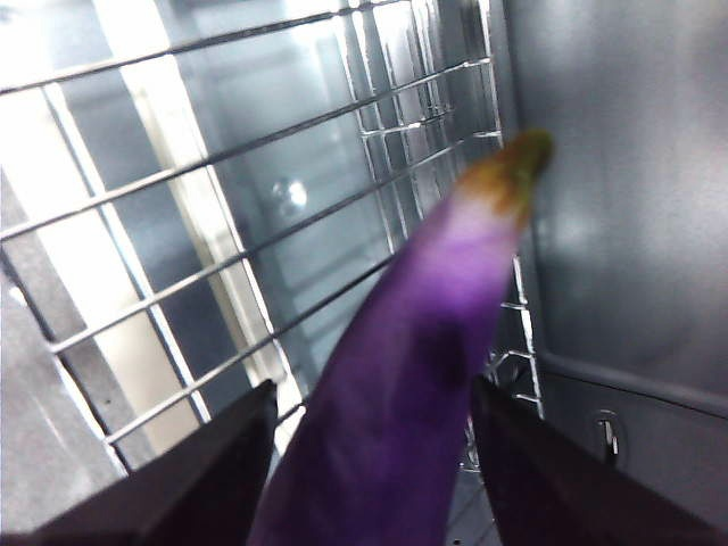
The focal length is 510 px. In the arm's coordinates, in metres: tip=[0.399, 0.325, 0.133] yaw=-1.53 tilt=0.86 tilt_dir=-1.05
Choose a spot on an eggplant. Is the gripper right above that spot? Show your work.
Eggplant: pixel (410, 388)
Going straight down, the gripper lands at: (377, 394)
Offset right in the image ≈ -0.002 m
Offset up in the image ≈ 0.004 m
Image right, in the arm's axes = (cos(yaw), sin(yaw)) = (cos(-1.53), sin(-1.53)) = (0.041, -0.999)
Image up, in the arm's axes = (-sin(yaw), cos(yaw)) = (0.999, 0.041)
Move = offset right × image right + offset up × image up = -0.002 × (0.041, -0.999) + 0.004 × (0.999, 0.041) = (0.004, 0.002) m
New position = tip + move = (0.399, 0.325) + (0.004, 0.002) = (0.403, 0.327) m
Distance to move = √(0.004² + 0.002²) = 0.004 m
Lined up (within 0.02 m)? 0.004 < 0.02, so yes
